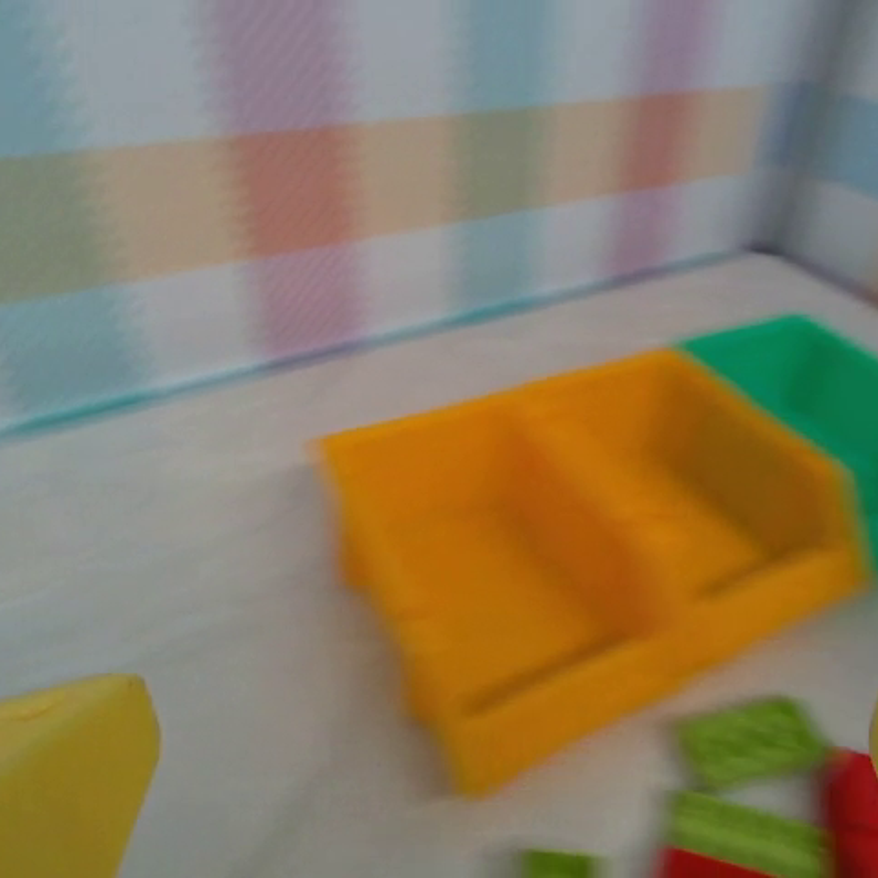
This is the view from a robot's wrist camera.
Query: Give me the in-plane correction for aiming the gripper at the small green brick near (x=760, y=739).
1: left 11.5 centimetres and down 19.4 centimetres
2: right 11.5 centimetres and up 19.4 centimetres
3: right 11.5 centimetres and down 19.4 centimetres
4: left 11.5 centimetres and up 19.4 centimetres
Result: 3
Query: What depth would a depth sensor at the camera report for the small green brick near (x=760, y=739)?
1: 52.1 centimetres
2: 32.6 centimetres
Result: 2
